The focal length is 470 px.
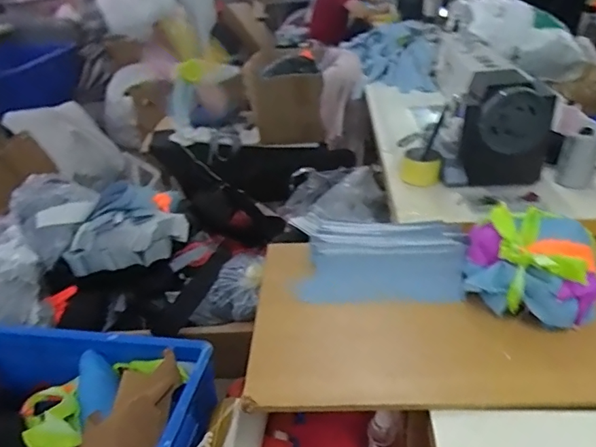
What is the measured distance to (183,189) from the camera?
2.21 m

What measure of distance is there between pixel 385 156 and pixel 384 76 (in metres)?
0.66

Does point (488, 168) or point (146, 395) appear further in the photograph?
point (488, 168)

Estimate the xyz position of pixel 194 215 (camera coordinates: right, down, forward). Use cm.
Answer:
(-24.4, -1.8, 111.5)

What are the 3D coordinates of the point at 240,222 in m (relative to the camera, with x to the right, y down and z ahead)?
(-0.143, -0.002, 1.175)

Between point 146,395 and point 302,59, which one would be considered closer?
point 146,395

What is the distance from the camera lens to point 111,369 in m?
0.76

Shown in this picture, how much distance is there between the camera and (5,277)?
895mm

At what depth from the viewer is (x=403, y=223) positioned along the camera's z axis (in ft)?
2.78

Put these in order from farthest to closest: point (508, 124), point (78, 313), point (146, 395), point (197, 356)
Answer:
point (78, 313), point (508, 124), point (197, 356), point (146, 395)

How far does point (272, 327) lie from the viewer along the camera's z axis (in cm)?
65.5

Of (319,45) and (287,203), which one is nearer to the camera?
(287,203)

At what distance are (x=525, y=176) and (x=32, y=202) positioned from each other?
102.0 cm

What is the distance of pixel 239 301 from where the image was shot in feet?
2.71

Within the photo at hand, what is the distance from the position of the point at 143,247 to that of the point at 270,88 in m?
0.97

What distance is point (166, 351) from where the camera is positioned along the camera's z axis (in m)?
0.70

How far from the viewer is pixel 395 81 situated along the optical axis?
1.61 m

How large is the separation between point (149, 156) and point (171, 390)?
150.0 cm

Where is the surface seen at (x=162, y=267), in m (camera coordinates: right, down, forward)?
(-0.274, 0.089, 0.961)

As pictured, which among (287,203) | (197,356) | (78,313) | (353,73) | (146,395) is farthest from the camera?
(353,73)

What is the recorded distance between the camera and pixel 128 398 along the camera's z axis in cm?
64.8

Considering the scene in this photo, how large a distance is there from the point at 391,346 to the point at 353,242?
21.1cm

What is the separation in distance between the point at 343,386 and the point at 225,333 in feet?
1.00
